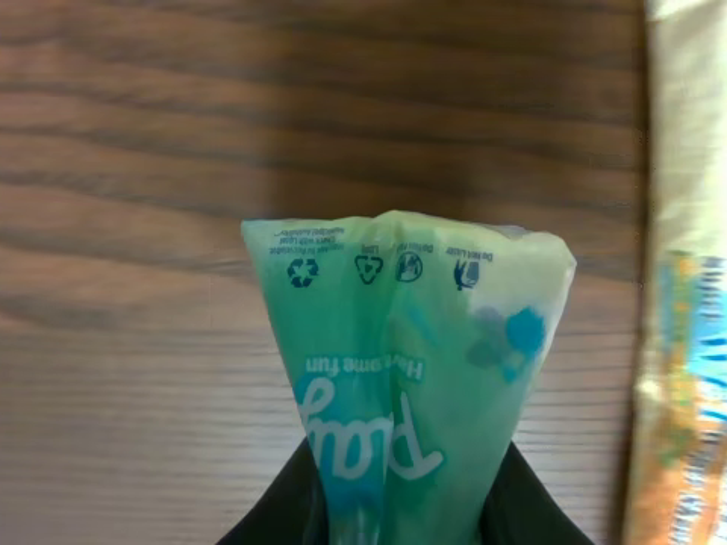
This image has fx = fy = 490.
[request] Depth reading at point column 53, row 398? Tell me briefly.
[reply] The depth is 135 mm.
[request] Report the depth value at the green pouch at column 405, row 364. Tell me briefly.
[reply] Roughly 68 mm from the viewpoint.
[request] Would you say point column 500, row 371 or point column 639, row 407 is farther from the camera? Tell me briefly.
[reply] point column 639, row 407
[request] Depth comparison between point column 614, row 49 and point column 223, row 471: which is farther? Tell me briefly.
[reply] I'd go with point column 223, row 471.
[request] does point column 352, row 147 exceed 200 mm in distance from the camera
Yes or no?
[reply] No
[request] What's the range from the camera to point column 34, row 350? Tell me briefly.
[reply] That's 132 mm.
